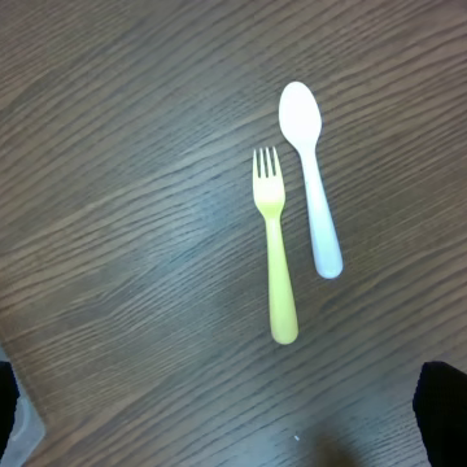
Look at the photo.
If the gripper moved sideways into the white handle, which side of the gripper, right or left, would lead into the contact, as the camera sees it?
Right
From the camera's view, which way would the white handle have to be slid to move it toward the gripper, right or left?
Left
